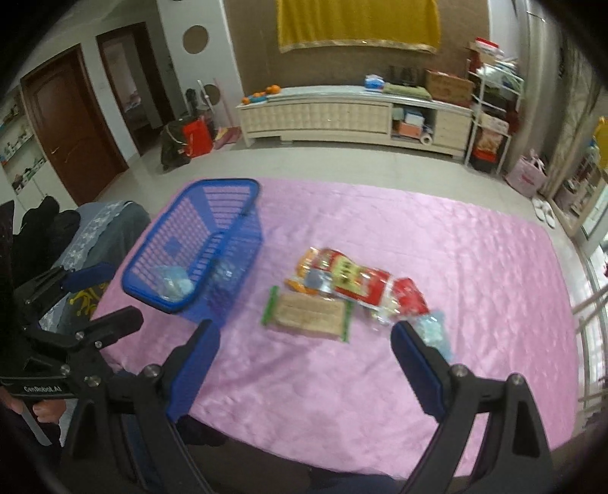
Query: How far away does point (163, 203) sit from the point where this was shot?
Result: 147.3 centimeters, roughly.
Query: How far into the scene is point (476, 328), counting from the camera?
Result: Point (476, 328) sits about 30.0 centimeters away.
Query: Compute the depth of point (230, 72) in camera coordinates.
Result: Close to 148.5 centimeters.
Query: How far does the camera sit from point (205, 397)?
Result: That's 29.1 centimeters.
Query: Depth to point (314, 409), please.
Result: Roughly 27.2 centimeters.
Query: Let me know the depth of point (257, 453).
Result: 55.0 centimeters from the camera.
Query: How far into the scene is point (371, 251), counting from the camera?
Result: It's roughly 42.7 centimeters from the lens.
